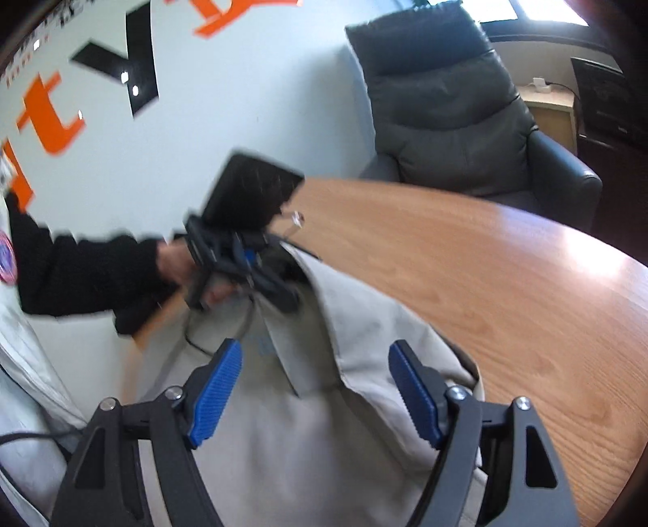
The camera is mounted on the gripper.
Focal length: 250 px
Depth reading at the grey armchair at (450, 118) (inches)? 25.9
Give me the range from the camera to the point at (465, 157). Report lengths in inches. 26.7
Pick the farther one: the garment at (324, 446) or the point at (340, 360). point at (340, 360)
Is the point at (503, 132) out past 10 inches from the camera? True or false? true
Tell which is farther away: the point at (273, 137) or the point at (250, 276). point at (273, 137)
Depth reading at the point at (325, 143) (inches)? 38.4
